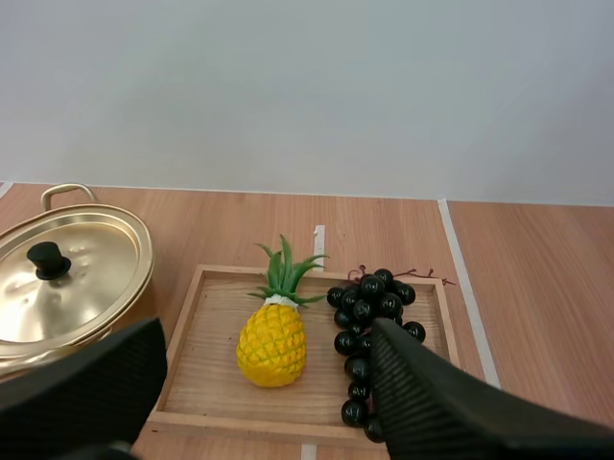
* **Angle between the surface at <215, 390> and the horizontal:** 0 deg
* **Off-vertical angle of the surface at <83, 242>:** 82 deg
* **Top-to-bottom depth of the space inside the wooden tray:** 1.6 centimeters
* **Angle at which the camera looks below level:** 46 deg
